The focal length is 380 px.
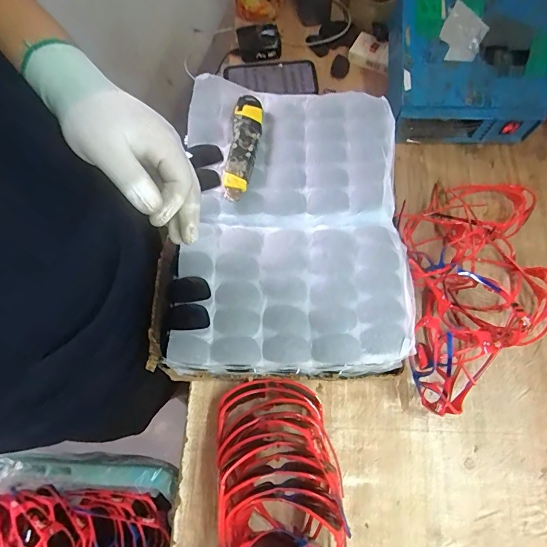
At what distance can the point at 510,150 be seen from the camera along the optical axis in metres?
0.632

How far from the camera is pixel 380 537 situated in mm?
442

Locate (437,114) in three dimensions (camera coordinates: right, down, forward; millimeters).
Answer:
(256, -243, 591)

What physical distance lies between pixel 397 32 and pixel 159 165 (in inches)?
20.35

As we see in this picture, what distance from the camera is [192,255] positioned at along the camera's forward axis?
19.15 inches

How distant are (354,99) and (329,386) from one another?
1.315ft

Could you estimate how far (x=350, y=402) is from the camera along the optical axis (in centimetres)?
50.5

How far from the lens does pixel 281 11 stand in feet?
2.492

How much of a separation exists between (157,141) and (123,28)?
650 millimetres

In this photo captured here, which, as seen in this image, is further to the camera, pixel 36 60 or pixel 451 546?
pixel 451 546

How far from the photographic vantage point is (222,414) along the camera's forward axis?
476 millimetres

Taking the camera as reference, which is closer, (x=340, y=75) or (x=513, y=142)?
(x=513, y=142)

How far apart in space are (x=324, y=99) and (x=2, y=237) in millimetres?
443

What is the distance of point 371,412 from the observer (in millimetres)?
496

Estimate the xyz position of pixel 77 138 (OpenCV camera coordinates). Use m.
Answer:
(-0.144, -0.099, 0.305)

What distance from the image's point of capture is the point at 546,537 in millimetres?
429

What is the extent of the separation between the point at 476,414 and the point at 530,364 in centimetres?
10.9

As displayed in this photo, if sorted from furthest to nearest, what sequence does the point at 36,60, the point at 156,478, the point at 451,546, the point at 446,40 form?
the point at 446,40
the point at 156,478
the point at 451,546
the point at 36,60

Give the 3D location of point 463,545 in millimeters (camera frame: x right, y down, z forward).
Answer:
(233, 333, 432)

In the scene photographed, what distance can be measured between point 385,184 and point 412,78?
0.653 feet

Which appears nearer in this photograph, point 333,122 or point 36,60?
point 36,60

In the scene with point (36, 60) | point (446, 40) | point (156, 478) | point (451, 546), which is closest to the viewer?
point (36, 60)

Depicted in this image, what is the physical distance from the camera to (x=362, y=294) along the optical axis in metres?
0.450
